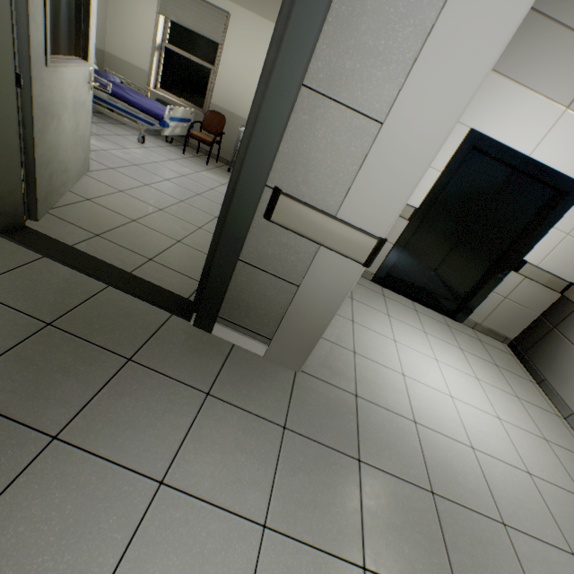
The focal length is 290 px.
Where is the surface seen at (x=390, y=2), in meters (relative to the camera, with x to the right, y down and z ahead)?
(0.42, -1.15, 1.16)

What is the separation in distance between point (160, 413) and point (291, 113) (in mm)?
1660

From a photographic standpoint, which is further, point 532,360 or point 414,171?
point 532,360

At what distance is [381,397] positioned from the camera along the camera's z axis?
2273mm

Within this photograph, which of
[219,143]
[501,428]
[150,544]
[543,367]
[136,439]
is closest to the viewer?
[150,544]

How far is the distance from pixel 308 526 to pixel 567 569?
1699mm

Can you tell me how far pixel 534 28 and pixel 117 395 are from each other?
460 cm

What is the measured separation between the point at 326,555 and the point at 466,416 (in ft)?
6.08

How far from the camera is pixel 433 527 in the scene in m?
1.59

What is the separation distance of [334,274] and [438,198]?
273 centimetres

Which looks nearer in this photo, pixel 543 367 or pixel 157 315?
pixel 157 315

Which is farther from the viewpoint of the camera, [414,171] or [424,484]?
[424,484]

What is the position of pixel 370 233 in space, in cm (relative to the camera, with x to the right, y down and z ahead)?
(46, -29, 157)

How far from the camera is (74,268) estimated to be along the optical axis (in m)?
2.07

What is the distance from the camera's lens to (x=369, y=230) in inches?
61.6

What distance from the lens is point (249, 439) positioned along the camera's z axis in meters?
1.58

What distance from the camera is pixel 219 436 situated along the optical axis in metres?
1.53

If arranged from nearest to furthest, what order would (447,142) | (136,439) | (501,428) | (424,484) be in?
(136,439)
(424,484)
(501,428)
(447,142)

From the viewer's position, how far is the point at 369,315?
130 inches

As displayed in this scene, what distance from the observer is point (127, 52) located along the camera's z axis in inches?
226

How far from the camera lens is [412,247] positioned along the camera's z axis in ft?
13.1

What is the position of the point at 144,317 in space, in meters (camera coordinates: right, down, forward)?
(-0.98, 0.21, 1.98)

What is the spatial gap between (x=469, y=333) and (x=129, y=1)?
8257 millimetres
